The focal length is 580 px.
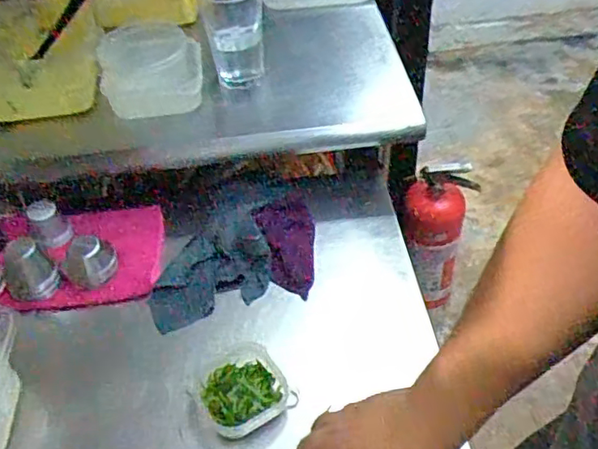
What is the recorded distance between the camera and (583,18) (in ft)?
7.382

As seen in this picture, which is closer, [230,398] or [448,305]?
[230,398]

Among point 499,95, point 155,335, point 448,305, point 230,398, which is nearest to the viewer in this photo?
point 230,398

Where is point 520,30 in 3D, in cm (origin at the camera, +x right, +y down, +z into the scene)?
(84.3, -73.8, 222.2)

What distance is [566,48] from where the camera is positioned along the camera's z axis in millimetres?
2135

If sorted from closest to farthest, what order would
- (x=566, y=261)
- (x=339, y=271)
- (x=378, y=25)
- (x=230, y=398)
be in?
(x=566, y=261), (x=230, y=398), (x=339, y=271), (x=378, y=25)

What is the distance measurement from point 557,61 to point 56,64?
6.196ft

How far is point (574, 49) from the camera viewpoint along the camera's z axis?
211.5 centimetres

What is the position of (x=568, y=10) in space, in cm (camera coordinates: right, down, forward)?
(105.0, -83.5, 227.6)

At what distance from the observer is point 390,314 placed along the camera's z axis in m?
0.698

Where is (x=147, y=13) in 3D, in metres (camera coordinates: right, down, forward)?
(-0.230, -0.322, 0.890)

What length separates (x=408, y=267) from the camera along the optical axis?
73.3 cm

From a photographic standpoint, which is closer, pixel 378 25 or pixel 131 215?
pixel 131 215

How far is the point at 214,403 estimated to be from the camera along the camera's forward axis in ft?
1.859

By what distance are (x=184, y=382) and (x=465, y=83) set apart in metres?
1.753

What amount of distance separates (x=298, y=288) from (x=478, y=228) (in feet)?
3.465

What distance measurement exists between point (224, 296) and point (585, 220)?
41.6cm

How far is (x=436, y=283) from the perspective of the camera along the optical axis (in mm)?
1404

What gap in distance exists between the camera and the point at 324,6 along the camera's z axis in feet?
2.979

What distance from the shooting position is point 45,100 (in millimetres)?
726

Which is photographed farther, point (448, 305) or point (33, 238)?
point (448, 305)

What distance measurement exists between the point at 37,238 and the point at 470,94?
167.4cm

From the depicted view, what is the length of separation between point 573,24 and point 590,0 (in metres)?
0.184
